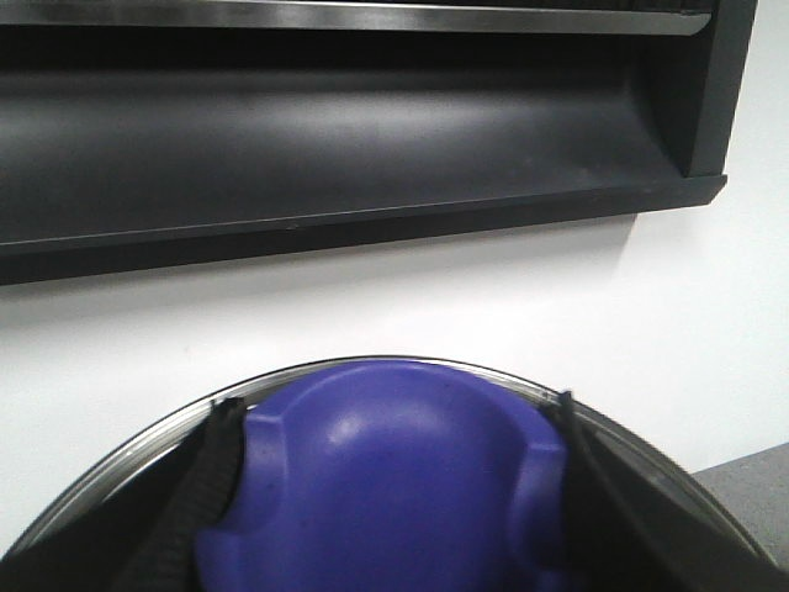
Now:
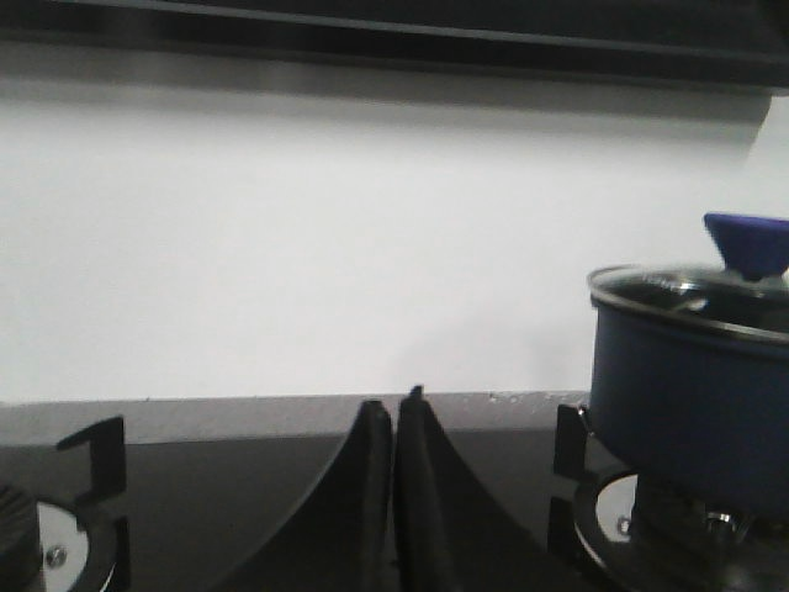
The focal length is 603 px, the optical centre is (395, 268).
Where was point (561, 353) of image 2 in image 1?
hidden
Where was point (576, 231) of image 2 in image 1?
hidden
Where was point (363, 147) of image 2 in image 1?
[137, 351]
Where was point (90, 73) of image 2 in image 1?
out of view
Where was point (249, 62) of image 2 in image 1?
out of view
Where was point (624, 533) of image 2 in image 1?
out of view
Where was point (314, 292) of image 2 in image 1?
hidden
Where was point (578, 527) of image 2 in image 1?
out of view
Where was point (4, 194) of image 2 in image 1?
out of view
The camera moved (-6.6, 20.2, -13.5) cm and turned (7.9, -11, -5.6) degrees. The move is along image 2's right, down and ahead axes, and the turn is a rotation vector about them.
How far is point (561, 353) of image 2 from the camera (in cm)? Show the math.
Match in image 1: hidden, so can't triangulate
Depth by eye ≈ 60.8 cm
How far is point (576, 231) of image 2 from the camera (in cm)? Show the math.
Match in image 1: hidden, so can't triangulate
Depth by eye ≈ 58.6 cm
